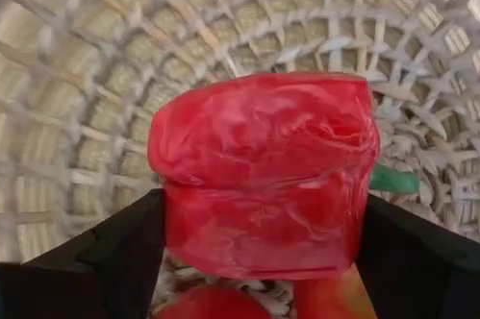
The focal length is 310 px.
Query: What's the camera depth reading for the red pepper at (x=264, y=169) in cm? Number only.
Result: 8.8
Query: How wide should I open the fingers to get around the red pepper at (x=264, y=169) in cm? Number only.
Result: 6.1
